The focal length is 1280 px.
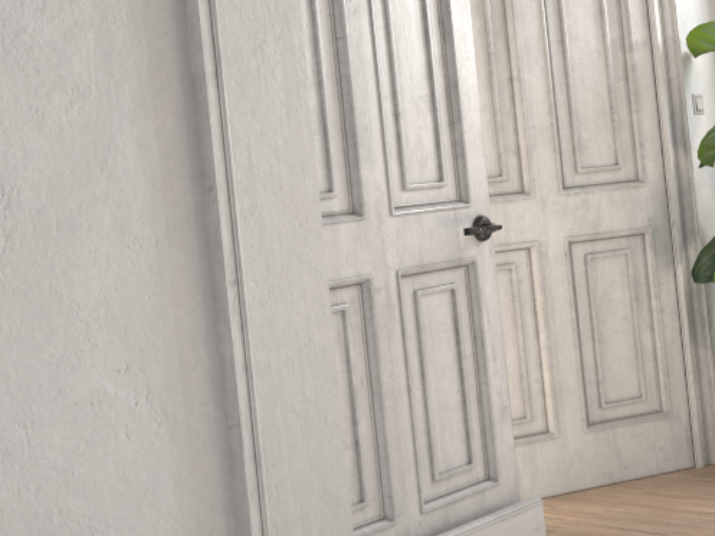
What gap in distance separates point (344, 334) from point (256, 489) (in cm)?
54

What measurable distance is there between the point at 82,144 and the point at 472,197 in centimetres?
147

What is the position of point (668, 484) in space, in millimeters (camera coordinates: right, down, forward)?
(1089, 761, 4633)

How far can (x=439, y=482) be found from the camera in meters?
3.80

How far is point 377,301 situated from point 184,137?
2.69 ft

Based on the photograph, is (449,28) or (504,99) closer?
(449,28)

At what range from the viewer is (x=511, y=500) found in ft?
13.2

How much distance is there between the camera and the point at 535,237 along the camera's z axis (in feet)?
15.0

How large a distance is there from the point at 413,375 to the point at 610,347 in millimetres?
1247

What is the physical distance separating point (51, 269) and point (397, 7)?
148cm

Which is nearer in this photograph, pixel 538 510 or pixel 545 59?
pixel 538 510

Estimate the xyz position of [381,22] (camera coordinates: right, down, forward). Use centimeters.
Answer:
(7, -72, 369)

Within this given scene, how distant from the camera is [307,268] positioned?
3.37 m

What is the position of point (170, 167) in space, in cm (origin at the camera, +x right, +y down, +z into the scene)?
(-45, -24, 303)

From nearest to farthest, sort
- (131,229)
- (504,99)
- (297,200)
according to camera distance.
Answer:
1. (131,229)
2. (297,200)
3. (504,99)

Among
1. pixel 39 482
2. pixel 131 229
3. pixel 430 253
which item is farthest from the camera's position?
pixel 430 253

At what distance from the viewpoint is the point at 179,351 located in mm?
3036

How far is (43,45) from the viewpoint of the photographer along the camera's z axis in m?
2.77

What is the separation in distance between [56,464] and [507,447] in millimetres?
1684

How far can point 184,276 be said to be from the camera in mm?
3056

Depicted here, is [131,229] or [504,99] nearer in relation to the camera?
[131,229]

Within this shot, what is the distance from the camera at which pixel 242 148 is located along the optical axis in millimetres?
3211

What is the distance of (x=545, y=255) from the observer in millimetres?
4589
